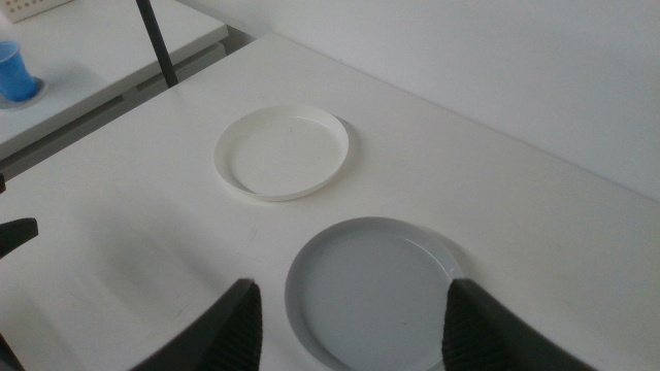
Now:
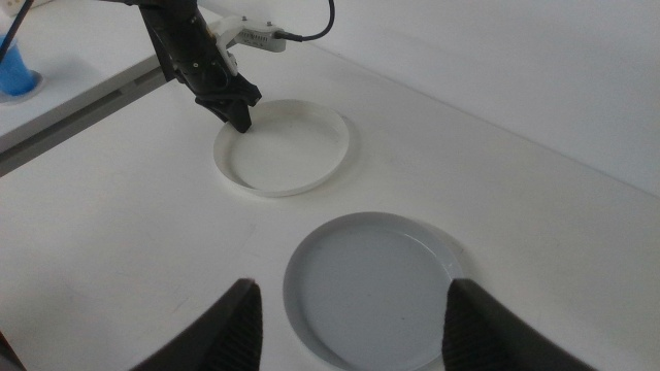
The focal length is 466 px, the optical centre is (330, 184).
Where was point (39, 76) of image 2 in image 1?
[42, 83]
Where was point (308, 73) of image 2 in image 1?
[309, 79]
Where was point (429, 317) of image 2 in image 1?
[430, 322]
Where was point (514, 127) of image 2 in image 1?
[513, 131]
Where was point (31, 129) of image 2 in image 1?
[33, 135]
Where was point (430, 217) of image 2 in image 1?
[431, 222]
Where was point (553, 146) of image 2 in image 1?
[553, 150]
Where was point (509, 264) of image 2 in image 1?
[510, 268]
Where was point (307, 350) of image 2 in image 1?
[309, 355]
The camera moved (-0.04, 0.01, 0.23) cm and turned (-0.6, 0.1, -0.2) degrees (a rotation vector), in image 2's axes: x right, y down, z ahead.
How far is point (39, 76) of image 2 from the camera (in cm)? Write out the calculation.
Match in image 1: (42, 83)
Lens distortion: small
Corrected for the turn = (42, 83) rotated by (0.6, -0.1, 0.2) degrees = (41, 77)
Shift in x = 41 - 39 = 2 px, too small to triangulate
Depth ≈ 82.9 cm
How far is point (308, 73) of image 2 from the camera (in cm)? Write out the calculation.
Match in image 1: (309, 79)
Lens distortion: small
Corrected for the turn = (309, 79) rotated by (0.6, -0.1, 0.2) degrees = (309, 74)
Shift in x = 309 - 308 = 1 px, too small to triangulate
Depth ≈ 79.0 cm
